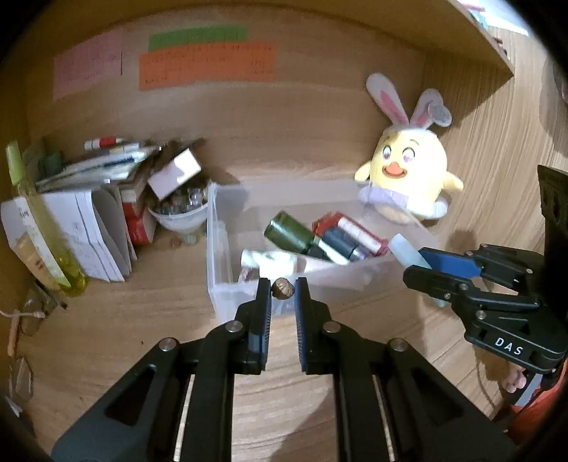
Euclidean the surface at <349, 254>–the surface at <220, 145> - 10.0 in
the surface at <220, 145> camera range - 12.8 in
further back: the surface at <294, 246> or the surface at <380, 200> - the surface at <380, 200>
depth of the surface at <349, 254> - 9.9 in
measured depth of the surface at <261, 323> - 3.3 in
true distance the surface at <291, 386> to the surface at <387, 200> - 11.2 in
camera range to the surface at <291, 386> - 6.4 in
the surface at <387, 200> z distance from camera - 12.3 in
